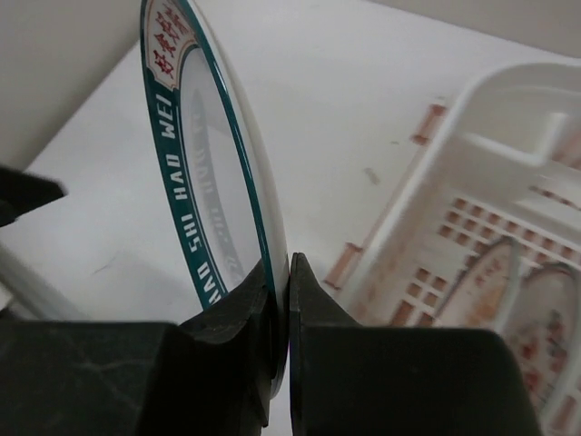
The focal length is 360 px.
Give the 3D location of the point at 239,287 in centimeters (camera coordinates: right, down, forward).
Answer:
(-1.7, 2.1, 10.3)

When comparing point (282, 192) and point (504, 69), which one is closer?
point (504, 69)

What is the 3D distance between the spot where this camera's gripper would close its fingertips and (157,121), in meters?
0.13

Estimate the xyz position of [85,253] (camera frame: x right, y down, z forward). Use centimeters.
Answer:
(-32.8, 5.9, 54.5)

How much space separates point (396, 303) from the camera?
0.42 metres

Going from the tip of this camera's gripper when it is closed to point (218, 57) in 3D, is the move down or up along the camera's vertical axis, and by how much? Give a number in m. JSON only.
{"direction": "up", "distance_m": 0.067}

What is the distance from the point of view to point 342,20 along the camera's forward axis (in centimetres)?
63.1

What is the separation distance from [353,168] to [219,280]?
1.108 ft

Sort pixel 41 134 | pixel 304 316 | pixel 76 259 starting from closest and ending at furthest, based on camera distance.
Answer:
pixel 304 316, pixel 76 259, pixel 41 134

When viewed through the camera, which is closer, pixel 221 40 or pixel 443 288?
pixel 443 288

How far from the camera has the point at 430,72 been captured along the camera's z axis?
0.56 metres

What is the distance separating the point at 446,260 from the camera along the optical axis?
1.448 feet

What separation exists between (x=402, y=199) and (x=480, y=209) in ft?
0.66

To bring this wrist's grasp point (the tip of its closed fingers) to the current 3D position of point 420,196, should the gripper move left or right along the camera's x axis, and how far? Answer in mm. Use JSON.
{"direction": "right", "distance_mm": 131}

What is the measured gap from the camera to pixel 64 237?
0.56 metres

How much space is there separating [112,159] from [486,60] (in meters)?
0.63

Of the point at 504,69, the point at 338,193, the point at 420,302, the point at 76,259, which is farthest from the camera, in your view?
the point at 76,259

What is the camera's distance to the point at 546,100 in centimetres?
37.3

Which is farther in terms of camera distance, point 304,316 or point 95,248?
point 95,248

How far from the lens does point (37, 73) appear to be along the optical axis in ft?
1.97

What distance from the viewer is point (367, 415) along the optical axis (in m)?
0.03

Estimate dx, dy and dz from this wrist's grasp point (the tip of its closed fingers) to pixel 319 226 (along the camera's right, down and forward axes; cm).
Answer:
(3.4, -0.4, 34.7)

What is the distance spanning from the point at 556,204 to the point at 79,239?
2.194ft

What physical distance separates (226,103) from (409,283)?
38.8 centimetres

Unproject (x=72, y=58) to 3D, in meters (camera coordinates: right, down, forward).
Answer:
(-0.408, -0.283, 0.635)

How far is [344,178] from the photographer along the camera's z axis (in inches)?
20.37

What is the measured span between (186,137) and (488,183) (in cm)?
36.3
